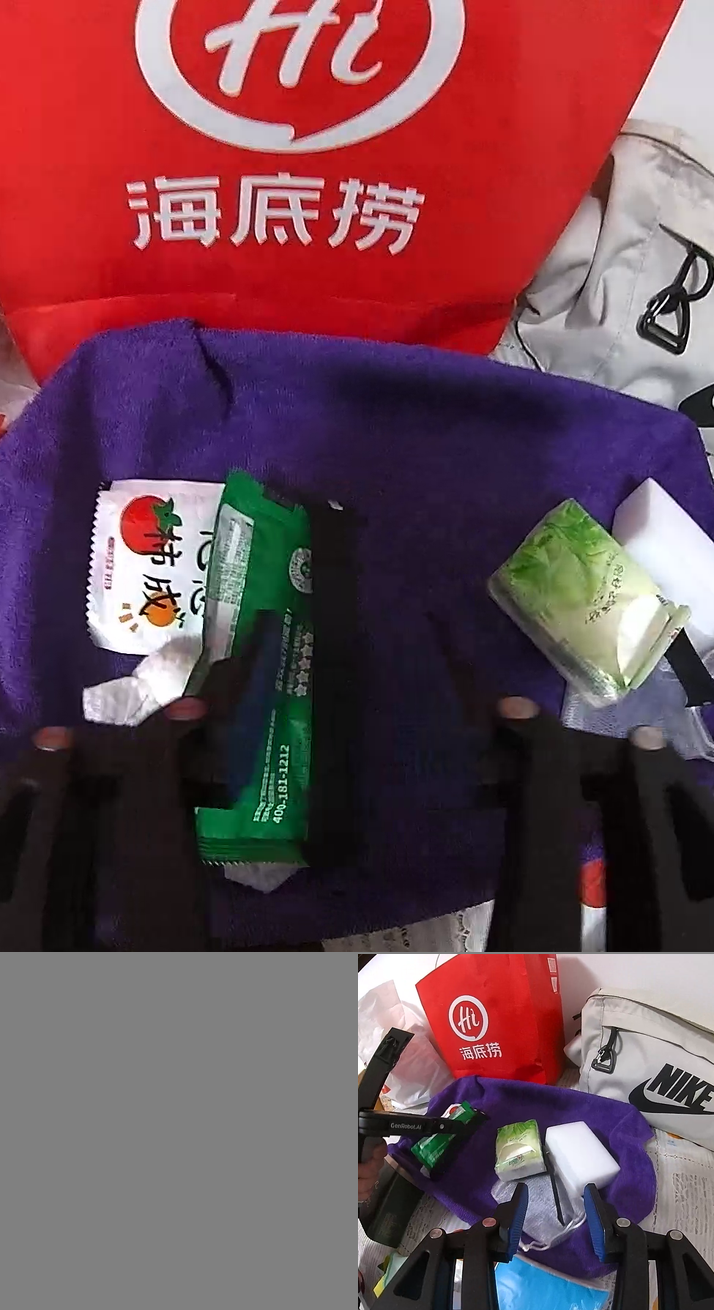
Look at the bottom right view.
In this image, the depth of the surface at column 523, row 1039 is roughly 23.7 cm.
The surface at column 437, row 1198 sits 17.9 cm from the camera.
The white sponge at pixel column 581, row 1153 has a depth from the camera of 18.0 cm.
Seen from the camera, the surface at column 525, row 1271 lies at a depth of 10.1 cm.
